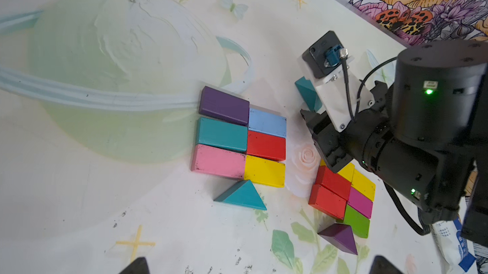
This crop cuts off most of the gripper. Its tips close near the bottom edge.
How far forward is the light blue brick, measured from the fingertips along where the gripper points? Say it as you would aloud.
Nine inches
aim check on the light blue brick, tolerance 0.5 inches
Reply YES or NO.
NO
